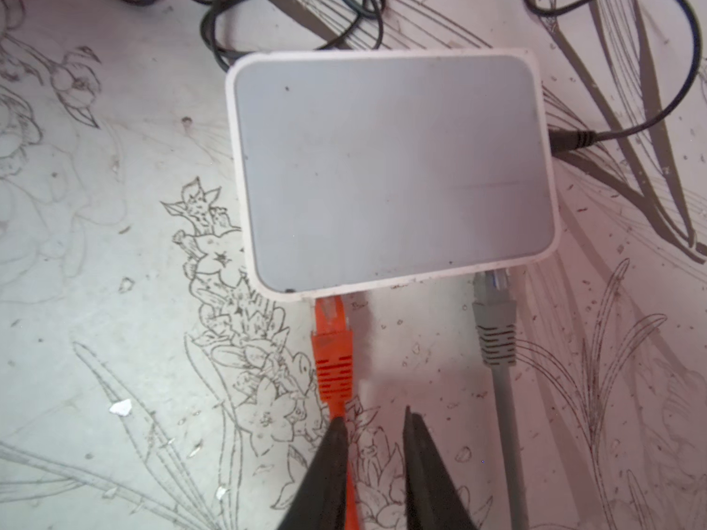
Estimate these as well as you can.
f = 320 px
Does pixel column 504, row 204 or pixel column 550, row 125 sit farther from the camera?
pixel column 550, row 125
Does pixel column 303, row 393 or pixel column 248, row 111 sit farther from the camera?
pixel column 303, row 393
Estimate the camera's range to pixel column 620, row 45. [centimetres] Digits only.
13.3
